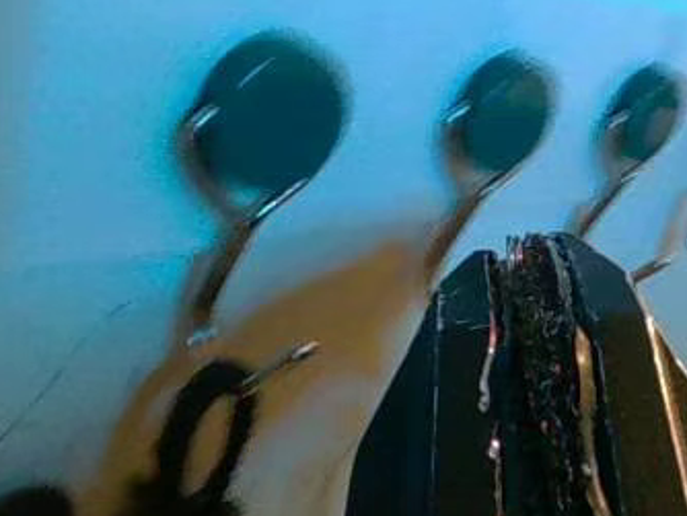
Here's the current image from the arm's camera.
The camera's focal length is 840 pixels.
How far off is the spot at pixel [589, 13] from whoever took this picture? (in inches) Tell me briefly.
Close to 4.6 inches.
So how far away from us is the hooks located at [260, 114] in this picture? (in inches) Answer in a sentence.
It's 3.4 inches away.
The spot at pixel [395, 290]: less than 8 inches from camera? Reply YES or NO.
YES
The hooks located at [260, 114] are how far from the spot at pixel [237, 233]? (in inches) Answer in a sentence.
I'd say 0.6 inches.
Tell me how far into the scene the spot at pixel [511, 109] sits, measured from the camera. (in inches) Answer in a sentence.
It's roughly 4.4 inches from the lens.
